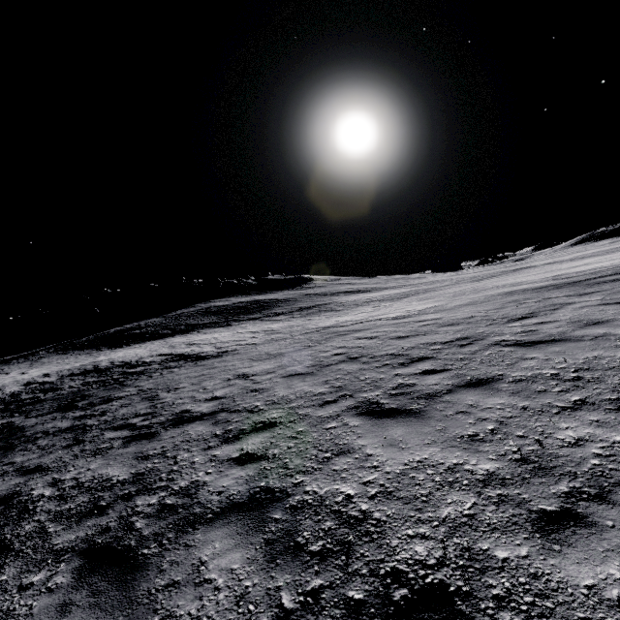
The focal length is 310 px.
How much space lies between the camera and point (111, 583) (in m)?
3.25

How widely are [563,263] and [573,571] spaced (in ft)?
122

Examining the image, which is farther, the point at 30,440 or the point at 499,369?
the point at 30,440

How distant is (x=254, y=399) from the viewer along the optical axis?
7.77 metres

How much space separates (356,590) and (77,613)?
277 centimetres

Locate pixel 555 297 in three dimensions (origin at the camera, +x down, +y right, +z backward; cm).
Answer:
(-45, 915, -1155)

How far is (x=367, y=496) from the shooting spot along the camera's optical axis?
11.2 feet

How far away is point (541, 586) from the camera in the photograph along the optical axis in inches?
84.0

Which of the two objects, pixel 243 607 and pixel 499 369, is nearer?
pixel 243 607

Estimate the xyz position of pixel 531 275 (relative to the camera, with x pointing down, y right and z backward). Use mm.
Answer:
(-2642, 17004, -23812)

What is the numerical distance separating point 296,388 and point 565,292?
11791 mm

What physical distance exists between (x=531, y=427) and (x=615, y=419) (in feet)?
2.83

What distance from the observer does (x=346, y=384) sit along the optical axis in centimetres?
718

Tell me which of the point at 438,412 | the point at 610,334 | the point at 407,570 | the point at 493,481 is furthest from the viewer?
the point at 610,334

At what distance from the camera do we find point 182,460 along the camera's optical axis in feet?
18.1

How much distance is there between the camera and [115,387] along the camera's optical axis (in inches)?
576

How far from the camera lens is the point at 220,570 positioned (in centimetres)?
303

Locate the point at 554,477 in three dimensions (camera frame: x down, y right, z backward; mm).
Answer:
(1629, 2384, -3021)

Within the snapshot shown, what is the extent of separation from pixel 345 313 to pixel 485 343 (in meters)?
19.2

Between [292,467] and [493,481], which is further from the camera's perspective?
[292,467]

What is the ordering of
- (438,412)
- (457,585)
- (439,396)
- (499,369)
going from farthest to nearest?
(499,369) → (439,396) → (438,412) → (457,585)

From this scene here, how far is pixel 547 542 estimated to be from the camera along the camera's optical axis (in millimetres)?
2418

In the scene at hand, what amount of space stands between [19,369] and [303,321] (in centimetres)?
2732
